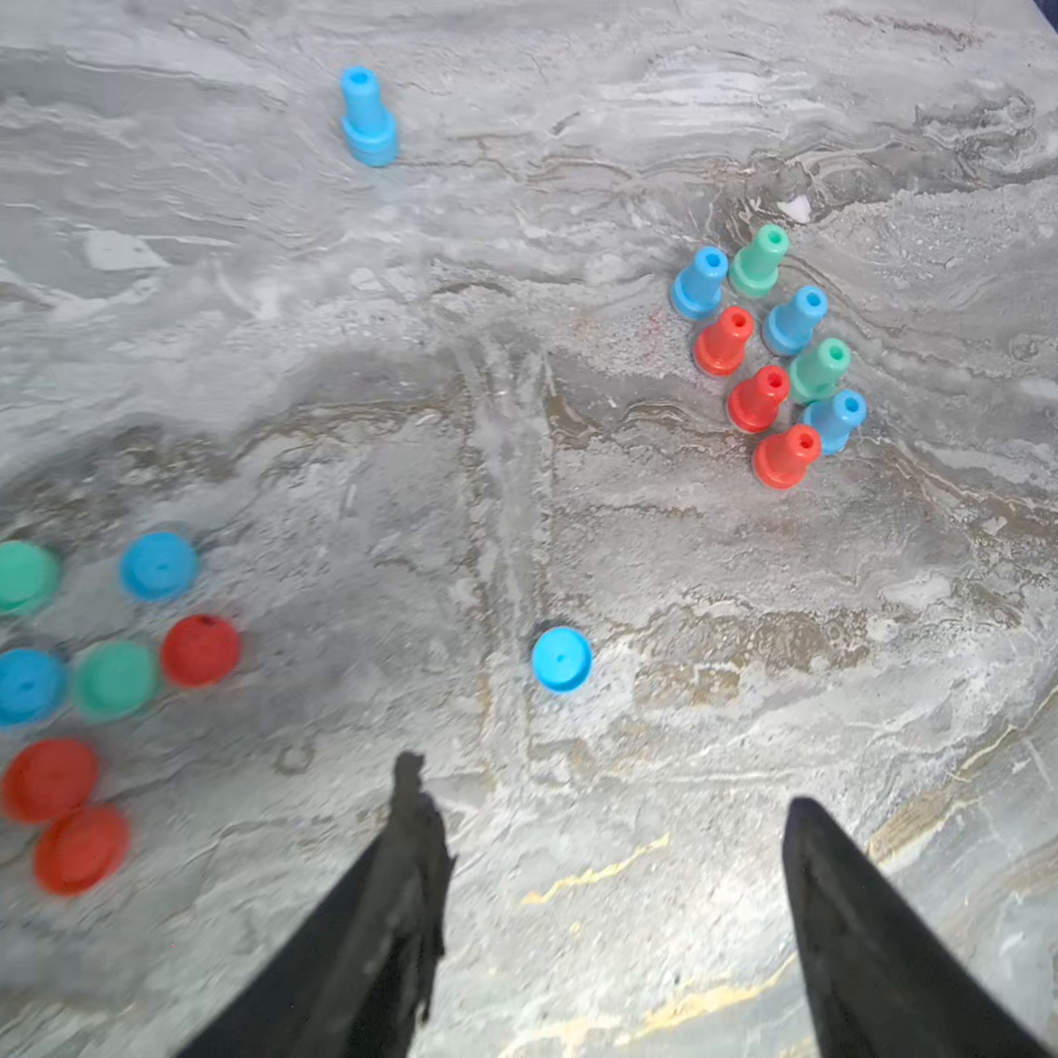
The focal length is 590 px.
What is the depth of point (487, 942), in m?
0.229
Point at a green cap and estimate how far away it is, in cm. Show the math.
Pixel: (12, 575)
Edge pixels: (9, 542), (14, 614)
Size in pixels = √((14 − 9)² + (614 − 542)²) = 72 px
True size ≈ 2.6 cm
Distance from the camera = focal length × true size / size in pixels = 590 × 2.6 / 72 = 21.3 cm
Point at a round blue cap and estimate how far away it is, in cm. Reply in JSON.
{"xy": [559, 651], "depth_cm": 26.0}
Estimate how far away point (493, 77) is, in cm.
33.6
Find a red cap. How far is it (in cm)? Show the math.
Pixel: (48, 784)
Edge pixels: (30, 745), (64, 814)
Size in pixels = √((64 − 30)² + (814 − 745)²) = 77 px
True size ≈ 2.6 cm
Distance from the camera = focal length × true size / size in pixels = 590 × 2.6 / 77 = 19.9 cm
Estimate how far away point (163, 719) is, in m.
0.229
